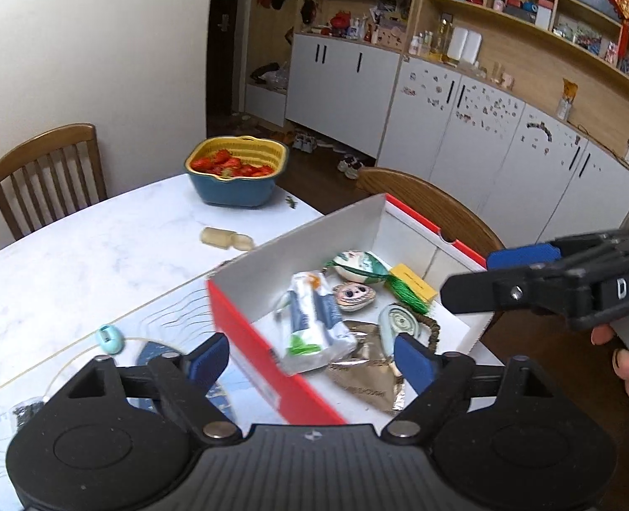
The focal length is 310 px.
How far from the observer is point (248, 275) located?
1.043ft

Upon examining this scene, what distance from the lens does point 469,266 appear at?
1.217ft

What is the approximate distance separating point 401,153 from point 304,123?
3.102 feet

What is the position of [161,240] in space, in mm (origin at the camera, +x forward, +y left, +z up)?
(459, 245, 25)

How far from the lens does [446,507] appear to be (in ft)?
0.115

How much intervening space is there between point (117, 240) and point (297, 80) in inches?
93.04

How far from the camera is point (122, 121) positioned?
3.231 feet

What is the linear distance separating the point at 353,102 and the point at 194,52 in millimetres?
1323

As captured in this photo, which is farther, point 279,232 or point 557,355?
point 557,355

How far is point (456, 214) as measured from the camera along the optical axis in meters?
0.611

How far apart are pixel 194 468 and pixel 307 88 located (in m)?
2.645

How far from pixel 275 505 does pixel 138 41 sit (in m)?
1.326

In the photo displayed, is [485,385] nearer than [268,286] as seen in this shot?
Yes

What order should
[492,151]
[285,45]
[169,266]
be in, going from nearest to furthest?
[169,266] → [492,151] → [285,45]

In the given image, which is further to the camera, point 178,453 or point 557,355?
point 557,355

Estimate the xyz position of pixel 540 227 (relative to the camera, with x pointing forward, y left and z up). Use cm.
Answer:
(149.2, -133.4, 17.1)

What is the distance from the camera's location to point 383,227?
1.520ft

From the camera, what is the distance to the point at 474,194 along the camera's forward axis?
1.736m

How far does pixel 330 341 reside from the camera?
0.305m

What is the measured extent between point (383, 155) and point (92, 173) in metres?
1.808

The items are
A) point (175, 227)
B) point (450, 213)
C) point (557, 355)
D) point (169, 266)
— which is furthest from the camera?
point (557, 355)

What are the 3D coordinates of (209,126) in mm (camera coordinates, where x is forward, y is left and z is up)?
(2695, 1001, 1237)

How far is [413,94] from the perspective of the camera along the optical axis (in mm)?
1728
